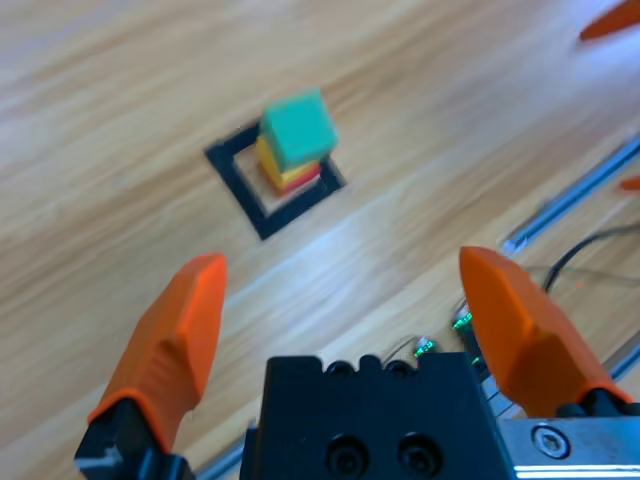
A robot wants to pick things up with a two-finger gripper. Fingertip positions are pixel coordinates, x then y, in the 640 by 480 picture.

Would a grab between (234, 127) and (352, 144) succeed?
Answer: Yes

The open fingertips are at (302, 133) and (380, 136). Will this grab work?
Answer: No

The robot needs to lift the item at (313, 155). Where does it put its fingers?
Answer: [[259, 173], [329, 110]]

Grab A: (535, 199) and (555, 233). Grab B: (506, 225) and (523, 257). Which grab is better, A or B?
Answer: A

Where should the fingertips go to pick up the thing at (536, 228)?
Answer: [[537, 202], [554, 230]]

